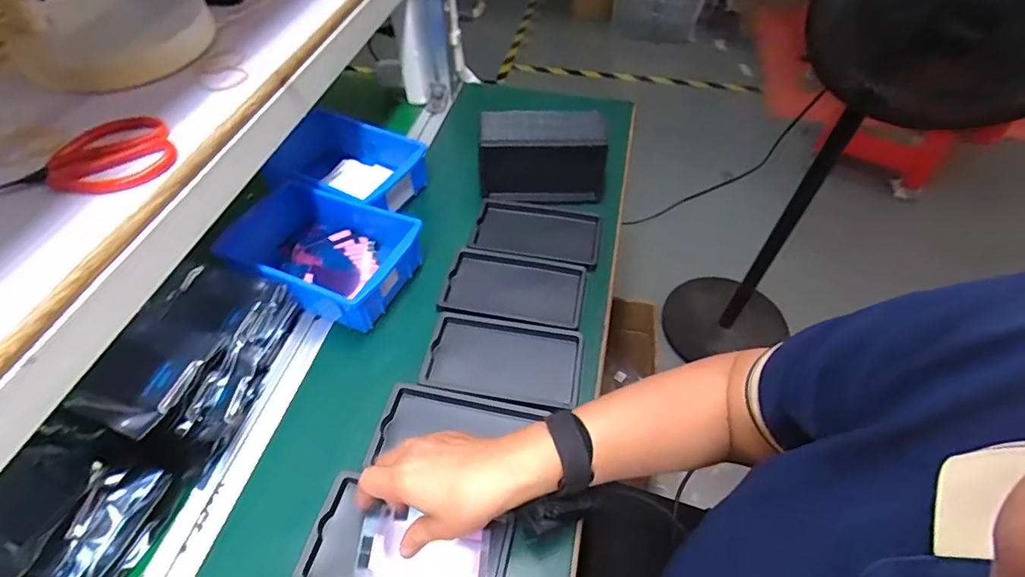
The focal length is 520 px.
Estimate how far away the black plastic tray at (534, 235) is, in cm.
67.4
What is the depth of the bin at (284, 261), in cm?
60.0
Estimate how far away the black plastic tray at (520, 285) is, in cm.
60.9
